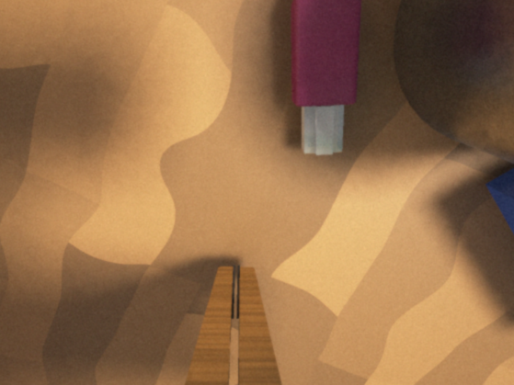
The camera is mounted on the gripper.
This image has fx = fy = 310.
Along the gripper's forward direction, how far do the fingertips have left to pixel (77, 297), in m?
approximately 0.011 m
The plug @ (325, 55) within 0.2 m of the fingers' ends?
yep
Does pixel (167, 97) lie left or right of the jaws?
left
How far ahead of your fingertips is pixel (395, 4), counting only the way the gripper faces, in m?
approximately 0.011 m
How far ahead of the fingertips is pixel (167, 97), measured along the gripper's pointing direction, in m?
approximately 0.013 m
Estimate how far pixel (77, 297) sits to the left or right of the gripper tips. [m]
left: 0.067 m
